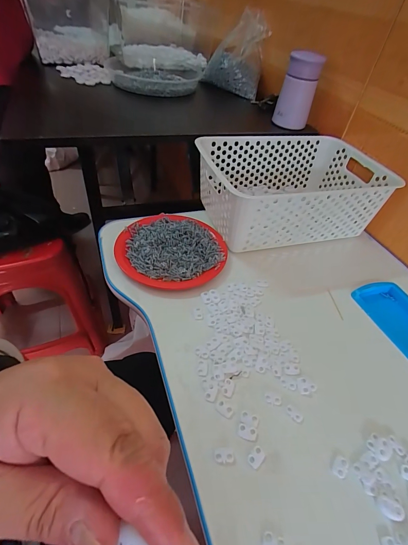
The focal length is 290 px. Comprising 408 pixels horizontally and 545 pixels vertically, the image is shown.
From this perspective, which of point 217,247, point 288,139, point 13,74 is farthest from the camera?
point 13,74

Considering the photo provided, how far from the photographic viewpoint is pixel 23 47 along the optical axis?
0.77m

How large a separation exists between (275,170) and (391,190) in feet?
0.72

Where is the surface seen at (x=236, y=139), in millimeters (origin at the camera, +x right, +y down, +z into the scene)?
(59, -241, 524)

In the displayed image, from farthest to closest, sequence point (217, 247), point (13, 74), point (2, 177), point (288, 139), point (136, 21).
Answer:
point (136, 21)
point (2, 177)
point (13, 74)
point (288, 139)
point (217, 247)

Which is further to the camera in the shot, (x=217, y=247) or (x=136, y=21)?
(x=136, y=21)

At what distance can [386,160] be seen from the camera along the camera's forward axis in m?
0.52

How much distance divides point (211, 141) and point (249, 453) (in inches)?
18.54

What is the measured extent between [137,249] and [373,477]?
1.257ft

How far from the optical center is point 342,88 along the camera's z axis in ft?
1.80

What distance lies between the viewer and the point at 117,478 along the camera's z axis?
0.09 m

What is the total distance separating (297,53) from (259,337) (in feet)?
1.67

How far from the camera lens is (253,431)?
0.28 m

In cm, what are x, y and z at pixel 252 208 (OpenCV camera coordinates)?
(6.7, -8.8, 39.7)

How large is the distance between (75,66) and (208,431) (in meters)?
0.88

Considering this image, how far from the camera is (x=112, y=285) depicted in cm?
39.3

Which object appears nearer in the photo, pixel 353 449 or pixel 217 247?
pixel 353 449

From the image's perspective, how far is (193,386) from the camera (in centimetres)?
30.6

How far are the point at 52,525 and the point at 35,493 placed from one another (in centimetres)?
1.1

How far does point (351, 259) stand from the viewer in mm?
477

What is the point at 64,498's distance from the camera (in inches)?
3.78

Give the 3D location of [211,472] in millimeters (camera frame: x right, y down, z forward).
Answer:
(7, 178, 252)

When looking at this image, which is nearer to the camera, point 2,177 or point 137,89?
point 137,89
